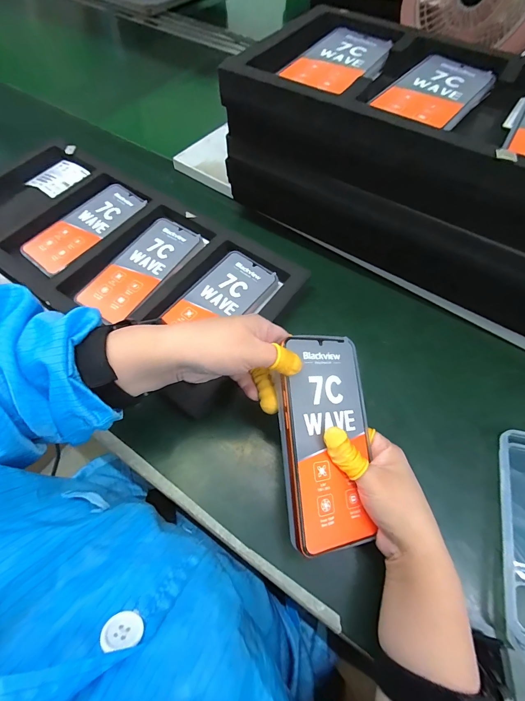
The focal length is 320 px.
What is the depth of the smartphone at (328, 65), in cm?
34.8
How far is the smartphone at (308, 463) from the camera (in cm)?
25.8
